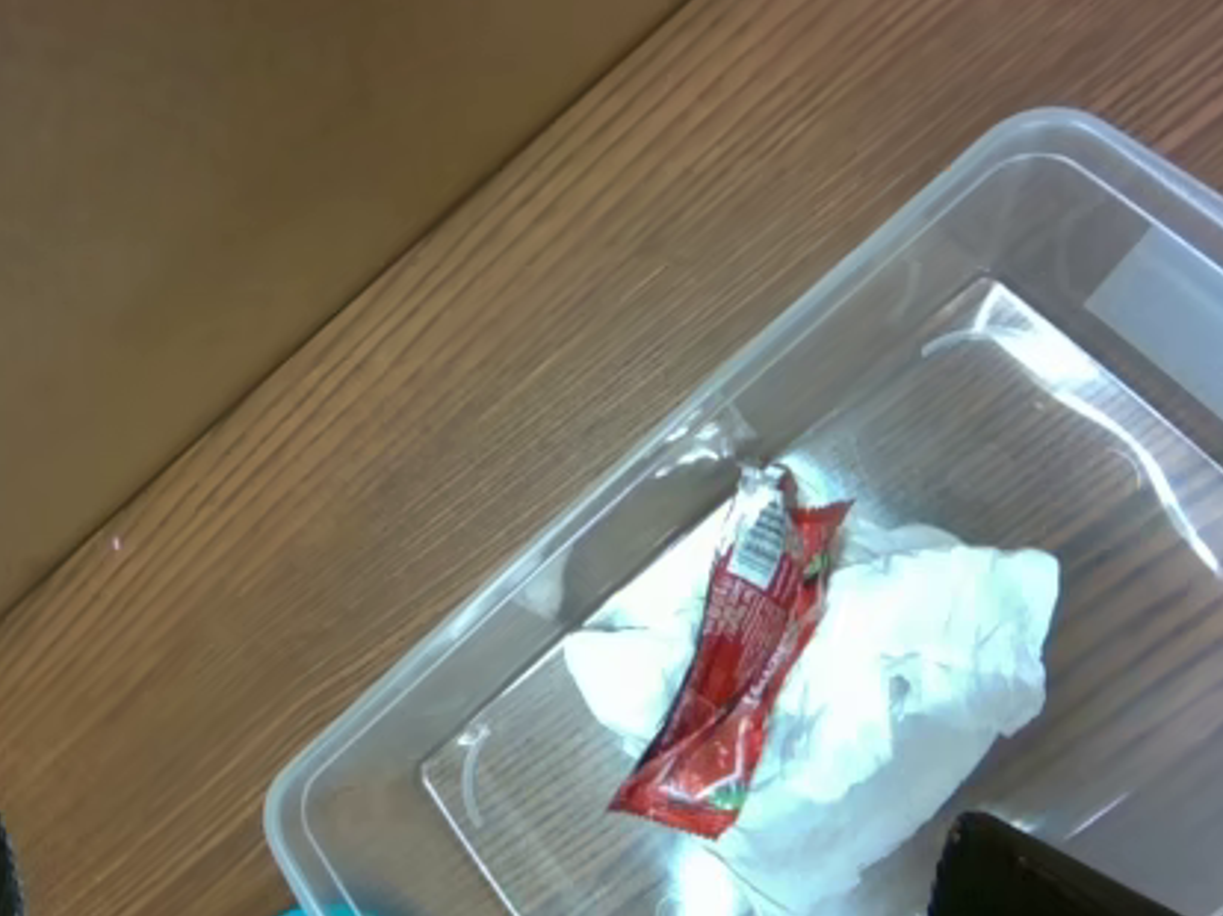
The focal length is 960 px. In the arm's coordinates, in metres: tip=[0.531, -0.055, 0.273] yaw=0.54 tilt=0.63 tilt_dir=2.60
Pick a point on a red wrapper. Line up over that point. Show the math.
Red wrapper: at (734, 663)
Spot straight below the gripper: (710, 694)
Error right in the picture ≈ 0.008 m
Error up in the picture ≈ 0.010 m
Picture right, in the arm's axes = (cos(yaw), sin(yaw)) = (cos(0.54), sin(0.54)) = (0.858, 0.514)
Picture up, in the arm's axes = (-sin(yaw), cos(yaw)) = (-0.514, 0.858)
Move = error right × picture right + error up × picture up = 0.008 × (0.858, 0.514) + 0.010 × (-0.514, 0.858) = (0.002, 0.013) m
Target = tip + move = (0.531, -0.055) + (0.002, 0.013) = (0.533, -0.042) m
Length of the move = √(0.002² + 0.013²) = 0.013 m
Lined up before the move (within 0.02 m)? 0.013 < 0.02, so yes
